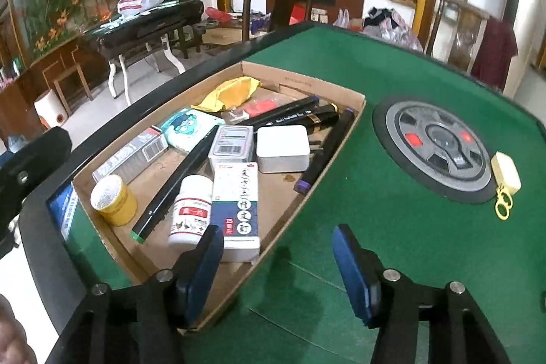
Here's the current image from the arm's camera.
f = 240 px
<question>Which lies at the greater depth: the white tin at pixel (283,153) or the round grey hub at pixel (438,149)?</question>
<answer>the round grey hub</answer>
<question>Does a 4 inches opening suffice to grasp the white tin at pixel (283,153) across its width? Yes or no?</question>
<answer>yes</answer>
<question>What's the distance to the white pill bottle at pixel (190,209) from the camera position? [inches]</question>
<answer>7 inches</answer>
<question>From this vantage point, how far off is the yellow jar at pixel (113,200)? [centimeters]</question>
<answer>17 centimeters</answer>
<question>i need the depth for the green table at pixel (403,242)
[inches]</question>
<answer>7 inches</answer>
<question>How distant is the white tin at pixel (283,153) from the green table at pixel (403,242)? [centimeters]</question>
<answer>14 centimeters</answer>
